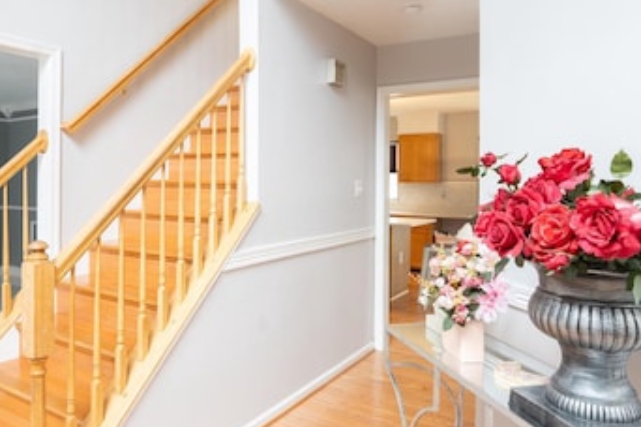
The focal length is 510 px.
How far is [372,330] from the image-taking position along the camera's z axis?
407 cm

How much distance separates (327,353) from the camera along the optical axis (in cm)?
342

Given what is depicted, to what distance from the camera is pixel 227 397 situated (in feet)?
8.18

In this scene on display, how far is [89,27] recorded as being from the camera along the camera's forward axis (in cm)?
285

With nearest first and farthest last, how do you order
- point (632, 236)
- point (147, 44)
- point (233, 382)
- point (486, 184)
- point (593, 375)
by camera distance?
point (632, 236) → point (593, 375) → point (486, 184) → point (233, 382) → point (147, 44)

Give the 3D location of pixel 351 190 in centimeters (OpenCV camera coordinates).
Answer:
(19, -17, 364)

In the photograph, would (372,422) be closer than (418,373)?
Yes

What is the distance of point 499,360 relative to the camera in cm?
166

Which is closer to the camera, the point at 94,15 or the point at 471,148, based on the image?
the point at 94,15

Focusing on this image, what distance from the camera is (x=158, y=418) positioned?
6.80 ft

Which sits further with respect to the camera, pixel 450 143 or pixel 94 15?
pixel 450 143

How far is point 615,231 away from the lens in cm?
105

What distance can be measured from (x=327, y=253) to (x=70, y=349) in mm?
1873

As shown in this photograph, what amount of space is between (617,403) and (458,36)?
3146 millimetres

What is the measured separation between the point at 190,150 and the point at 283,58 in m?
0.97

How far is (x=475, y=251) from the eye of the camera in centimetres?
153

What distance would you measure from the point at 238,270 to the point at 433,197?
5.67 m

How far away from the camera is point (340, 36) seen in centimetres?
345

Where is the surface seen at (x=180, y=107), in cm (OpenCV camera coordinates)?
(-105, -79, 361)

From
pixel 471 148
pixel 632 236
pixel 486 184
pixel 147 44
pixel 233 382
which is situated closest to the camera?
pixel 632 236

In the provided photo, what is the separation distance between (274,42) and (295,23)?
10.3 inches

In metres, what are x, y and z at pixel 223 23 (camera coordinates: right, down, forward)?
(-0.82, -1.59, 4.08)

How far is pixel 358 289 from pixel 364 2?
6.50 ft
